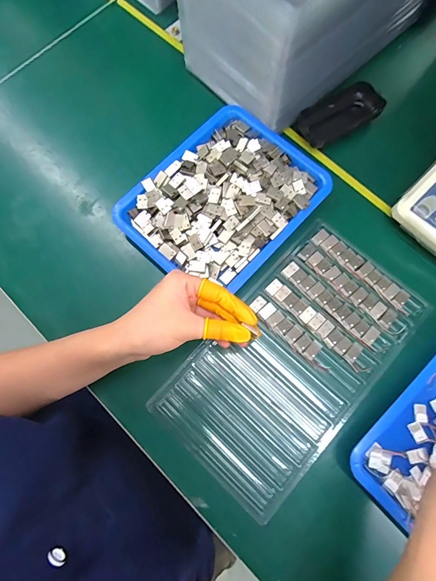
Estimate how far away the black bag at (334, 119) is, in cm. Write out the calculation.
Edges: (301, 136), (377, 92)
Actual size ≈ 11.3 cm
Size in the image = √((377 − 301)² + (136 − 92)²) = 88 px
Focal length ≈ 330 px
Depth = focal length × actual size / size in the image = 330 × 11.3 / 88 = 42.4 cm
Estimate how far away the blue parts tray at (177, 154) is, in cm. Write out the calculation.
Edges: (284, 139), (162, 271)
Actual size ≈ 21.5 cm
Size in the image = √((284 − 162)² + (271 − 139)²) = 180 px
Depth = focal length × actual size / size in the image = 330 × 21.5 / 180 = 39.4 cm
